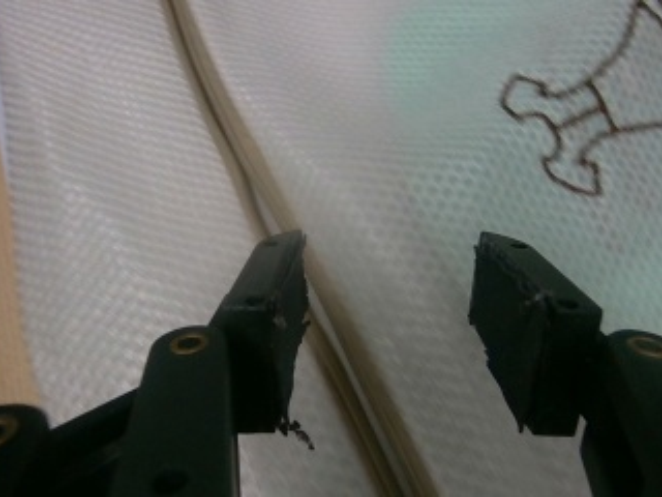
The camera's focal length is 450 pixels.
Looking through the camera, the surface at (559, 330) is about 0.07 metres away.
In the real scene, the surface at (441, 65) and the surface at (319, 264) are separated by 0.09 metres, point to point.
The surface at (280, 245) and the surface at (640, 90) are 0.13 metres apart.
